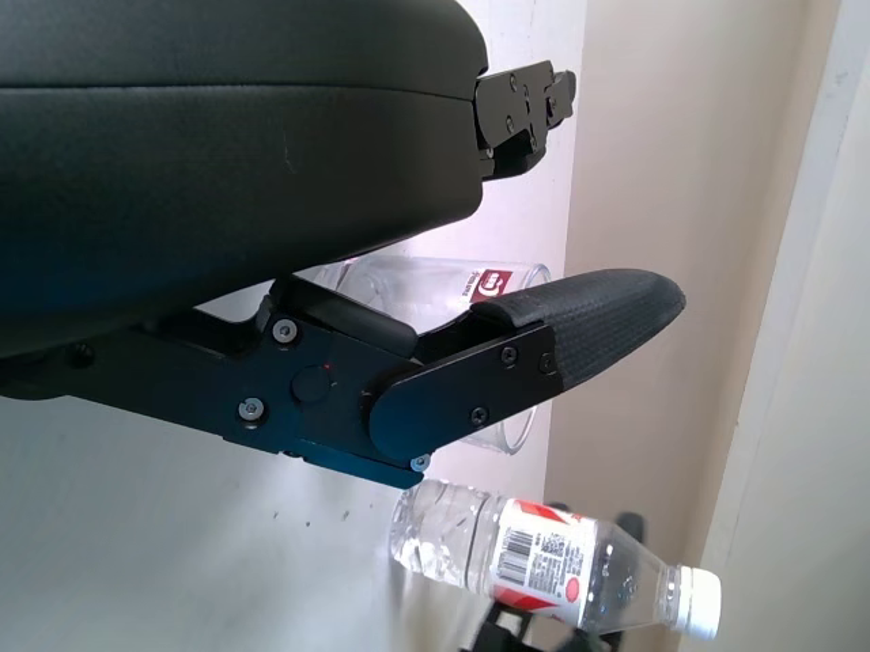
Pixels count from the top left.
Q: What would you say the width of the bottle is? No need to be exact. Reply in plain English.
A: 6 centimetres
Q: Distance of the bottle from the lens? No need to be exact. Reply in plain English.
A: 29 centimetres or so.
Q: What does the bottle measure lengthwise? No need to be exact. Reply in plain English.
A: 18 centimetres or so.
